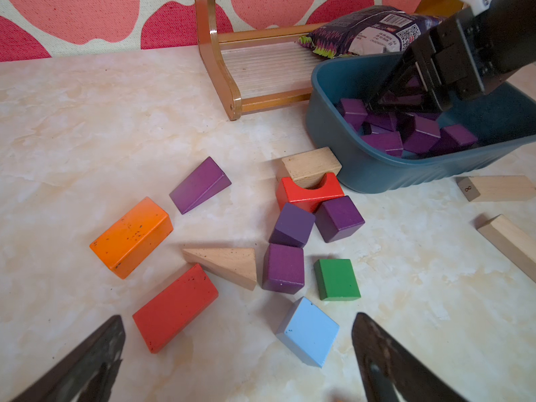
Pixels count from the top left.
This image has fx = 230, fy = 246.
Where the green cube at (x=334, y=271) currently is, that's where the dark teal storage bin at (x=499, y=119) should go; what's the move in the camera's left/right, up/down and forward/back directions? left 23.9 centimeters, down 14.9 centimeters, back 8.1 centimeters
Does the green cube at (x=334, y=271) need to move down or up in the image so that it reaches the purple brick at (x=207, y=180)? up
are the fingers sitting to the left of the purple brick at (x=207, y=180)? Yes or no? no
